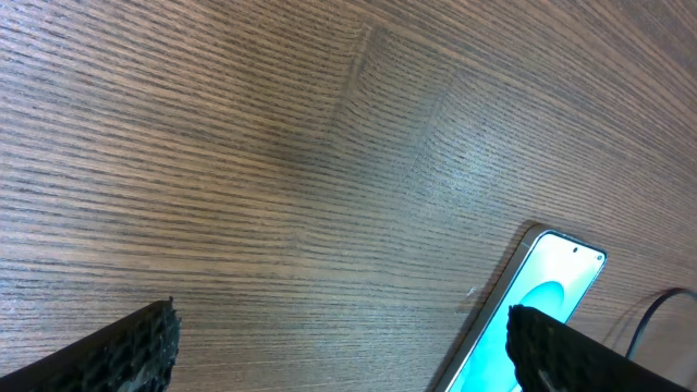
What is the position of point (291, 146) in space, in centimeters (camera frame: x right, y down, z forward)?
(-1.9, -1.7, 11.7)

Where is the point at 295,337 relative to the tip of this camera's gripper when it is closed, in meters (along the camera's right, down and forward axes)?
(-0.021, 0.025, 0.051)

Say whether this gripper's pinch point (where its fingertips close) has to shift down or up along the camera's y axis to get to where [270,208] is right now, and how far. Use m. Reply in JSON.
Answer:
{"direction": "up", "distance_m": 0.030}

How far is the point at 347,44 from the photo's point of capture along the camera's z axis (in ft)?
0.37

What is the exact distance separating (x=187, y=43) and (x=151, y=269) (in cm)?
7.0

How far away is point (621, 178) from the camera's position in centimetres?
20.0

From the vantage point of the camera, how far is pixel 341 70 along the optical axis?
4.49 inches

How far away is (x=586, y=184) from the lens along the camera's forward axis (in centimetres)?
18.9

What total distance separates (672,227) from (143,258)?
0.33m

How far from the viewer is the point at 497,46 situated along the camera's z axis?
0.440 ft

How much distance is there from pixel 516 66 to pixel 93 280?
0.17m

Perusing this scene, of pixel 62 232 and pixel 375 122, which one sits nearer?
pixel 62 232

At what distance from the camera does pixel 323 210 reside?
13.0 cm

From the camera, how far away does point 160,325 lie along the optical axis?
0.289 feet

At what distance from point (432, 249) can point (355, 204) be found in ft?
0.16

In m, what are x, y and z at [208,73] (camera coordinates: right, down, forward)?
(-0.040, -0.035, 0.099)

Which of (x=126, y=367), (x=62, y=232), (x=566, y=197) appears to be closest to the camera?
(x=126, y=367)

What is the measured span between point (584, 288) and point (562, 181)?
76 mm

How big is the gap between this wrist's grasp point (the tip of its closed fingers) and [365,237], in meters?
0.05

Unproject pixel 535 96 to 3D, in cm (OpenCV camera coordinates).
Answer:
(8.0, -4.3, 15.1)

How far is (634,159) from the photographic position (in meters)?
0.20

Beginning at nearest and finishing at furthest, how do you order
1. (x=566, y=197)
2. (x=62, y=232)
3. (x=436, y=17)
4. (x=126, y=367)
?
(x=126, y=367) → (x=62, y=232) → (x=436, y=17) → (x=566, y=197)

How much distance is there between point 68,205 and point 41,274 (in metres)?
0.02

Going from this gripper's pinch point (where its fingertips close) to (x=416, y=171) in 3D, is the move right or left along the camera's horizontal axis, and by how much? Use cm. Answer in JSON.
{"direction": "right", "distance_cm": 2.8}

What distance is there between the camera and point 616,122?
180 mm

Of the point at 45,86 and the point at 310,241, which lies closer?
the point at 45,86

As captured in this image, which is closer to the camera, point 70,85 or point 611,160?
point 70,85
